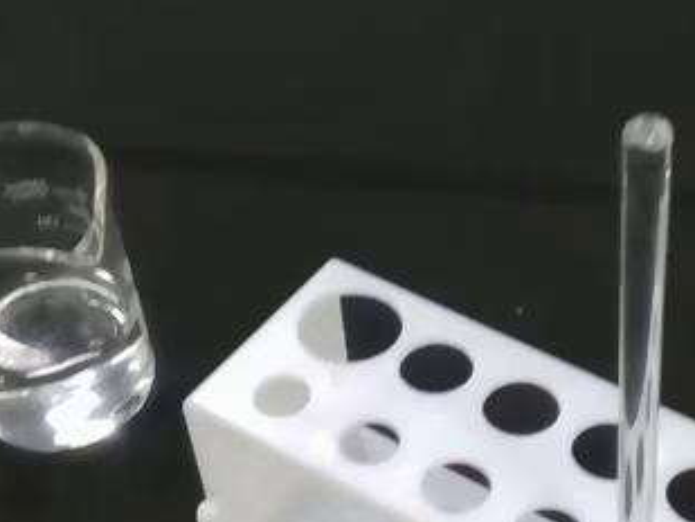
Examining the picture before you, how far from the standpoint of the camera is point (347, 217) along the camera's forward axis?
577 millimetres

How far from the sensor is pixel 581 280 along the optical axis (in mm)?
539

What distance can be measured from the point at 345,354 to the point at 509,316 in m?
0.117

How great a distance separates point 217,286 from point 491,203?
12.0cm

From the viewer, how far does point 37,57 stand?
0.679m

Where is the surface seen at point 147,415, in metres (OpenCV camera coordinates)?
(-0.072, 0.056, 0.506)

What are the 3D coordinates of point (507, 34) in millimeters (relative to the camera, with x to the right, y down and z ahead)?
(78, -110, 666)

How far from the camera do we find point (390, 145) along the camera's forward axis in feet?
1.999

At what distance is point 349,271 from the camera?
1.399 feet

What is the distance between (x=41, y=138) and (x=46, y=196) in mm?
25

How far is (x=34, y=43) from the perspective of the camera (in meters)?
0.687

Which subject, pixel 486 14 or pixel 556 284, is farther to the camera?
pixel 486 14

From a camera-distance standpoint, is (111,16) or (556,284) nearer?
(556,284)

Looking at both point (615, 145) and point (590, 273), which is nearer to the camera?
point (590, 273)

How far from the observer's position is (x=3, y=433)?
0.494 metres

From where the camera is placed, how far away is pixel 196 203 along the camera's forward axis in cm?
59.0

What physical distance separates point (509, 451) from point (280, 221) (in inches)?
9.13
